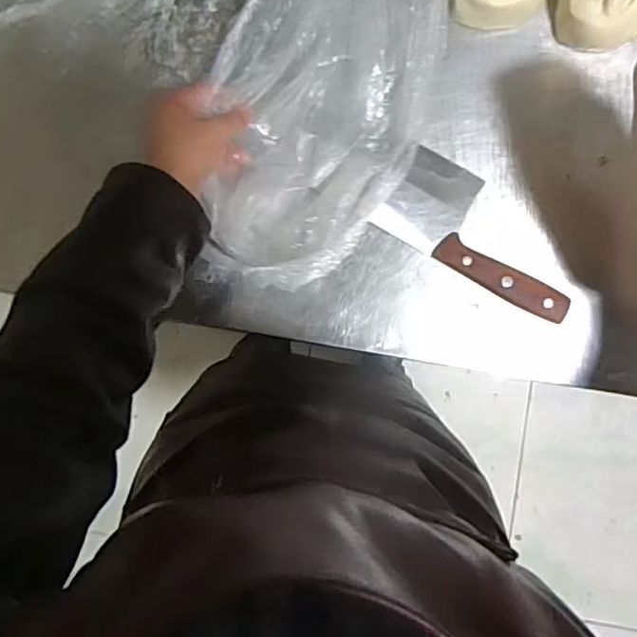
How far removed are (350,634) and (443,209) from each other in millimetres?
399

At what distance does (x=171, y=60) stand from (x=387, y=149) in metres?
0.226

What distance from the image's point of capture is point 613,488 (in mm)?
1371

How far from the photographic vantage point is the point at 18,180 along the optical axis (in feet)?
1.869

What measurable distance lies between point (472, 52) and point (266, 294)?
302 mm

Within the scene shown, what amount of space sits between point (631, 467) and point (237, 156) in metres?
1.220

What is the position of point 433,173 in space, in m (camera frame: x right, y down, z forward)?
(0.108, -0.142, 0.541)

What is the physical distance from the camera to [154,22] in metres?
0.533

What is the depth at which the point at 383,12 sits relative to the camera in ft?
1.598

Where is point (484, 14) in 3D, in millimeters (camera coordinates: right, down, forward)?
(150, -279, 497)

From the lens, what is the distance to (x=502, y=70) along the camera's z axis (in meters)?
0.534

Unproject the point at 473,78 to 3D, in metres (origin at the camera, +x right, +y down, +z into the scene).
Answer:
(0.147, -0.233, 0.533)

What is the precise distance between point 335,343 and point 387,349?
4.9cm

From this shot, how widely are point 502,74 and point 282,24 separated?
0.708 feet

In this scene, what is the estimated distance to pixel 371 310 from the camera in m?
0.566

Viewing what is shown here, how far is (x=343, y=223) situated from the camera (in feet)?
1.686

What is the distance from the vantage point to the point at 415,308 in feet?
1.880

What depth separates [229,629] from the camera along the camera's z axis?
0.700 ft
